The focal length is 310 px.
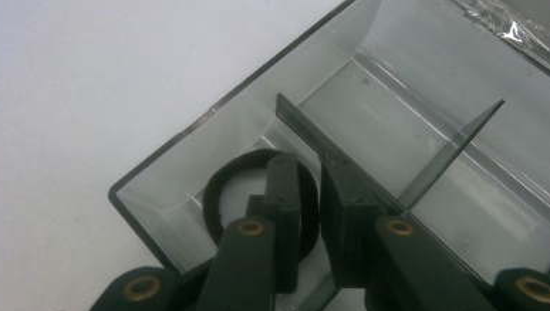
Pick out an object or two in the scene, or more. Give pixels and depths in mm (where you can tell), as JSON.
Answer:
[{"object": "box", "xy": [378, 51], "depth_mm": 145}, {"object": "black ring", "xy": [222, 193]}, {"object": "divider", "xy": [449, 148], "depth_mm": 131}]

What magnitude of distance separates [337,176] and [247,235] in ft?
0.103

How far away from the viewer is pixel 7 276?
4.69 inches

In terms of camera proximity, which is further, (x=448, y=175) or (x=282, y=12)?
(x=282, y=12)

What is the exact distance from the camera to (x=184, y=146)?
0.298 ft

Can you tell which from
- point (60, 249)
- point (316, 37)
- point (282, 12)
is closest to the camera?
point (316, 37)

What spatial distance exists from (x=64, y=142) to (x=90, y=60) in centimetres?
4.3

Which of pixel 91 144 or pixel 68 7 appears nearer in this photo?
pixel 91 144

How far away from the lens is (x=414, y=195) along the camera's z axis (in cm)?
12.4

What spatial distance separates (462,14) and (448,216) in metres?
0.075

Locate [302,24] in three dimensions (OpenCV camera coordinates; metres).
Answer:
(0.014, -0.067, 0.157)

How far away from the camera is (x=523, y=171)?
4.95 inches

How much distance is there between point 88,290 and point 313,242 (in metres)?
0.087

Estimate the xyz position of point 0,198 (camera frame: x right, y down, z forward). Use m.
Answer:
(-0.113, 0.018, 0.129)

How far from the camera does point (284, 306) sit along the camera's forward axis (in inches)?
4.52

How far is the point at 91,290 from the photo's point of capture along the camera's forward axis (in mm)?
117

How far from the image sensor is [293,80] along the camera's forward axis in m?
0.115

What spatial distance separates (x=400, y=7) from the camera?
121mm
